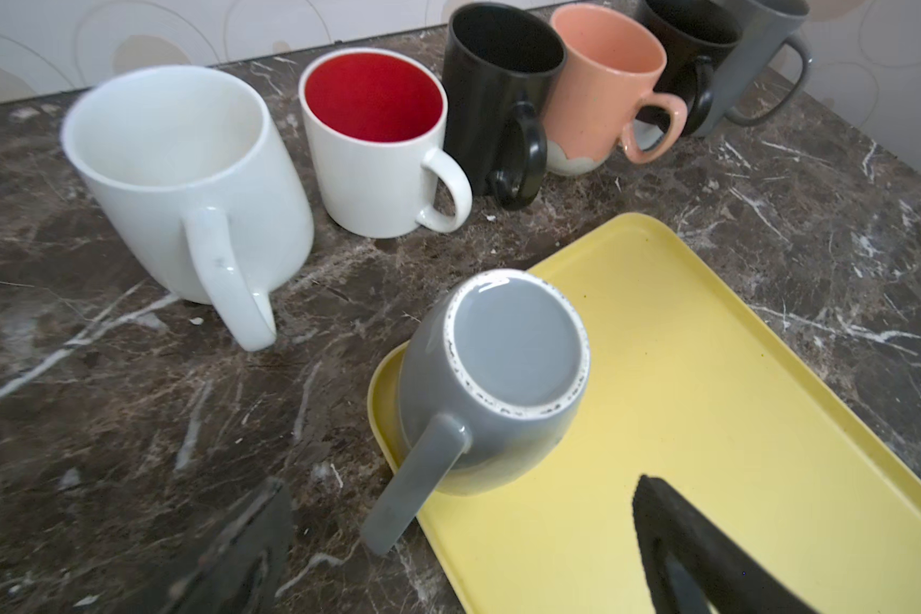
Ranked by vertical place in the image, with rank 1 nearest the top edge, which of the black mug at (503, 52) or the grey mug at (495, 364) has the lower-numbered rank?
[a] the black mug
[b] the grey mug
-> a
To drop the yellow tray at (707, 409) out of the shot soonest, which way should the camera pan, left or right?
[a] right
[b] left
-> b
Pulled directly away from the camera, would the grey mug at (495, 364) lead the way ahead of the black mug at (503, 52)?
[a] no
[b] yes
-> a
